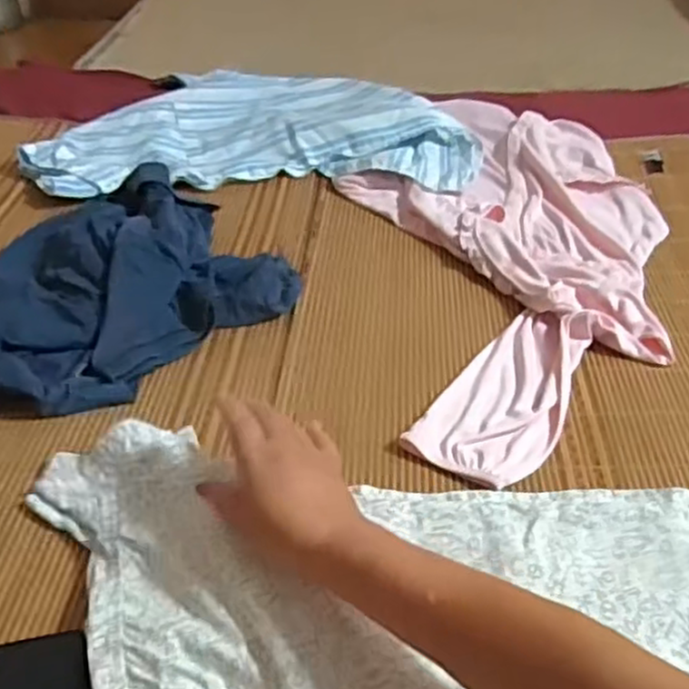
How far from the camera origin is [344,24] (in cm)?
181.5

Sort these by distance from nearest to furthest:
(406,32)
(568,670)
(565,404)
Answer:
(568,670) → (565,404) → (406,32)

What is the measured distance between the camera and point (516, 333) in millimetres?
759

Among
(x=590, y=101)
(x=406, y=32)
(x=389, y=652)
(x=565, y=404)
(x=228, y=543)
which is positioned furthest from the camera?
(x=406, y=32)

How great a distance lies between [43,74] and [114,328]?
27.88 inches

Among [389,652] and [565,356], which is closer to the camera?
[389,652]

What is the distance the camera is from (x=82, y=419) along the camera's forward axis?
693mm

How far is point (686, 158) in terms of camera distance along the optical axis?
1078 mm

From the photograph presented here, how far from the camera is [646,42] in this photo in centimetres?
156.4

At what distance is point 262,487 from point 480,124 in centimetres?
89.0

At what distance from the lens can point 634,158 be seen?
44.10 inches

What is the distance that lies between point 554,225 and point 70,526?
0.676 meters

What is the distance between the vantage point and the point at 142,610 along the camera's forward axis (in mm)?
495

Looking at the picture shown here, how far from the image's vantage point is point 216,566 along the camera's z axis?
1.643 feet

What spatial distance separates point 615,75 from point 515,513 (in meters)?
1.277

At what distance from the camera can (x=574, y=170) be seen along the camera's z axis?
1064 millimetres

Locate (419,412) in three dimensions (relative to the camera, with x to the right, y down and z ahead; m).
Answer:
(0.072, 0.065, 0.679)

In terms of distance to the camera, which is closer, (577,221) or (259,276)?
(259,276)

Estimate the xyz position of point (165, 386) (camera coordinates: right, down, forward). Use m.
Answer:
(-0.168, 0.043, 0.723)

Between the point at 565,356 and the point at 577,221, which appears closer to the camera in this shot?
the point at 565,356

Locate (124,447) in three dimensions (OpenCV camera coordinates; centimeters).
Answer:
(-17.4, 8.5, 60.7)

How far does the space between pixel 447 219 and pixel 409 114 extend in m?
0.225

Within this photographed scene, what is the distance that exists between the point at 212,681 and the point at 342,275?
1.725 feet
